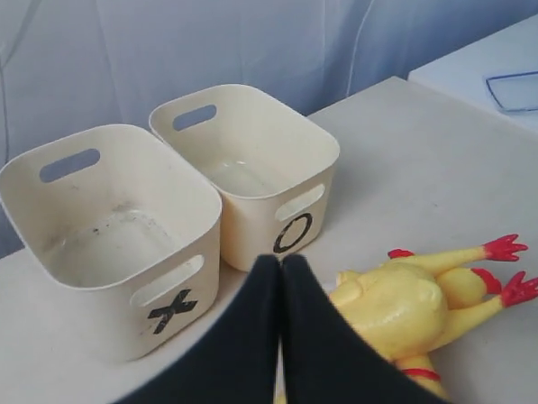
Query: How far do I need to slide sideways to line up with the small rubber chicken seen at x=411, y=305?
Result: right 114 millimeters
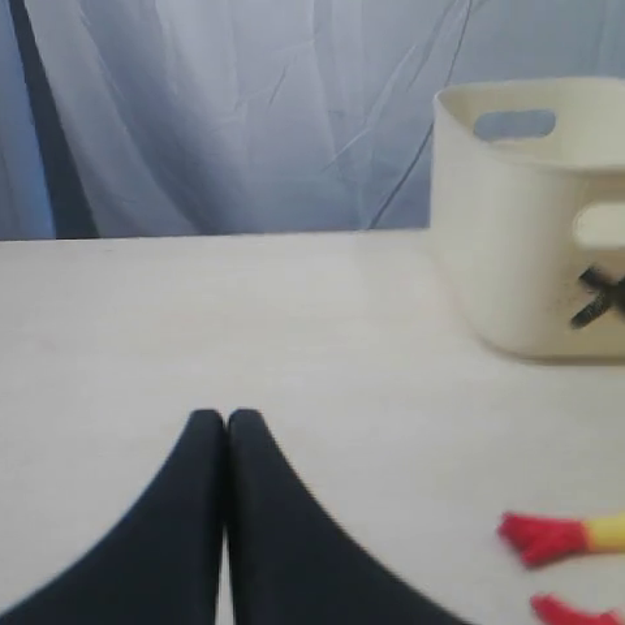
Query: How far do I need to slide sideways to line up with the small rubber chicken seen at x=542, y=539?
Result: right 161 millimeters
